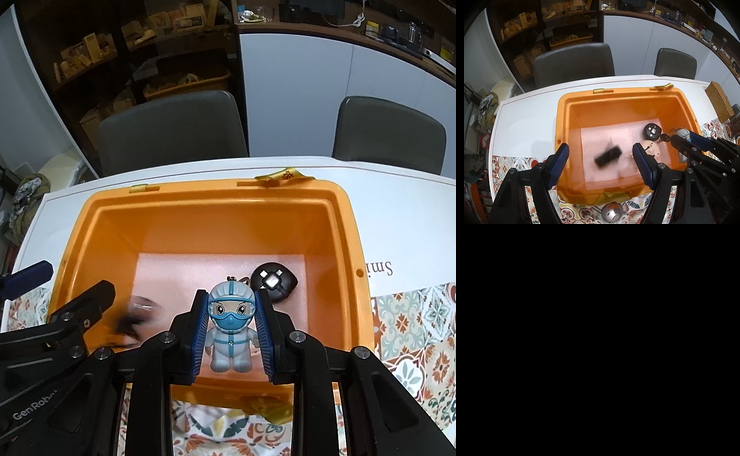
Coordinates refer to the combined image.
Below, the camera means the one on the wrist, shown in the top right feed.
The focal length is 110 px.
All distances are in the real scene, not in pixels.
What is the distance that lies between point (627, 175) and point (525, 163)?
0.314m

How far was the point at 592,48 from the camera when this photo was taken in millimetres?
391

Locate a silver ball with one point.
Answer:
(612, 213)

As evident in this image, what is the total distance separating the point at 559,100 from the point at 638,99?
0.525 ft

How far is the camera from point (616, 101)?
214 millimetres

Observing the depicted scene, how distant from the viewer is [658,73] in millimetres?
437

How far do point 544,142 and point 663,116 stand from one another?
38.0cm

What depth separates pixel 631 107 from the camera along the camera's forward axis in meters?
0.240

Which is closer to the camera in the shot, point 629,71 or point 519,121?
point 519,121

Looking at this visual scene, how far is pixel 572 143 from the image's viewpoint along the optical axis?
0.188 meters

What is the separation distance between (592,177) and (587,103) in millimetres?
187

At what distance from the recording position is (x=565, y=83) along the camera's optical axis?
41.6cm

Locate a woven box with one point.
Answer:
[719, 101]

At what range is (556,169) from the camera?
0.074m

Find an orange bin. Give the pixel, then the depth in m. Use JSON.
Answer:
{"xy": [619, 93], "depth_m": 0.201}

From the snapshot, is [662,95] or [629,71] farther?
[629,71]

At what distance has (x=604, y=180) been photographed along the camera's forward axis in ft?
0.783

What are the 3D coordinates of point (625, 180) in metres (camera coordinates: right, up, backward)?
(0.056, -0.146, -0.207)

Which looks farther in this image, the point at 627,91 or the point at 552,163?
the point at 627,91

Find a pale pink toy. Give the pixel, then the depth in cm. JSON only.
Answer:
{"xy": [650, 147], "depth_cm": 23.9}

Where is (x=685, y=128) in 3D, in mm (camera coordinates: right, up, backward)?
(203, -26, -192)
